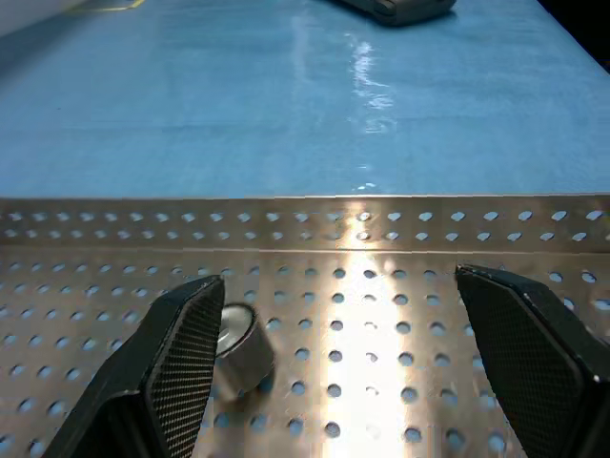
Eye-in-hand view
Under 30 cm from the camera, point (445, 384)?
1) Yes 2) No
1

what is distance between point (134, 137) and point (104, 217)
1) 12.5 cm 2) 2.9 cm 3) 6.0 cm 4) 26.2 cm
1

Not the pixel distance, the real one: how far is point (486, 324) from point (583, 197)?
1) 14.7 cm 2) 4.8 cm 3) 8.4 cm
1

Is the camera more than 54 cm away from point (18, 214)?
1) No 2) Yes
1

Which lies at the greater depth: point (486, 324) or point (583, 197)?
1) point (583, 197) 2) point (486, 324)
1

